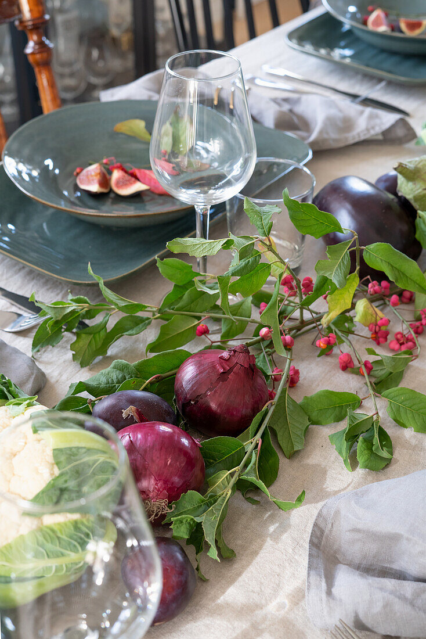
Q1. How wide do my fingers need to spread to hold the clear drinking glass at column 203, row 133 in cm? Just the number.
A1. 8.3

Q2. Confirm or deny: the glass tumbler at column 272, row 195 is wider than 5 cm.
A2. Yes

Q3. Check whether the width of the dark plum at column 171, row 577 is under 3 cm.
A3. No

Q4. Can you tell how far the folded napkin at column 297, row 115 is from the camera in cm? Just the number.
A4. 111.1

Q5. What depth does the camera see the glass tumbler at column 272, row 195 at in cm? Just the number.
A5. 88.6

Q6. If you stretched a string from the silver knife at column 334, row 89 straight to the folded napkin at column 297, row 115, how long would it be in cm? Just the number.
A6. 10.1

